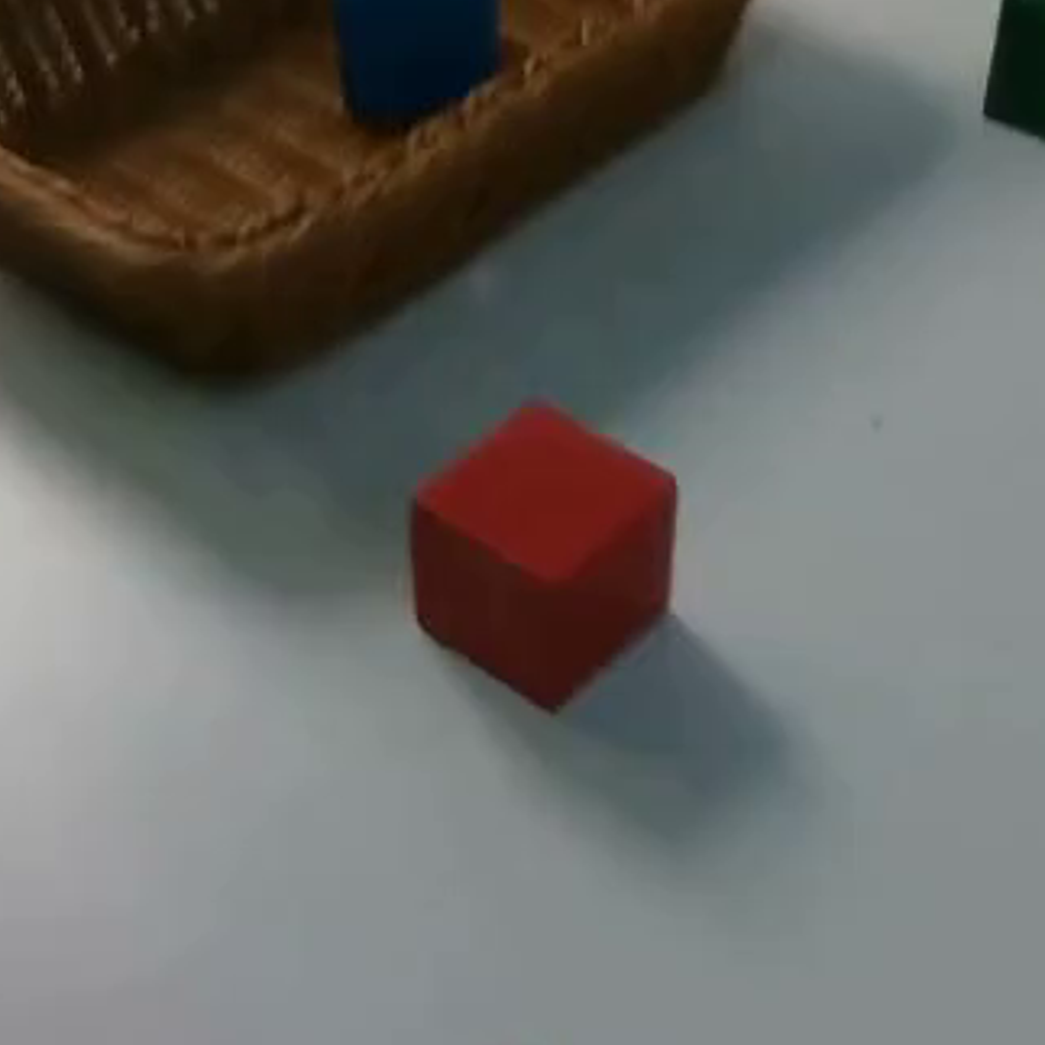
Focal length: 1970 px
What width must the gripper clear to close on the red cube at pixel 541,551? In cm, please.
7.4 centimetres

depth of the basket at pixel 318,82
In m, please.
0.704 metres

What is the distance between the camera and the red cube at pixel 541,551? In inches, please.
19.3 inches

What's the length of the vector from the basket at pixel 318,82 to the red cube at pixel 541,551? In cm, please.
28.8 centimetres

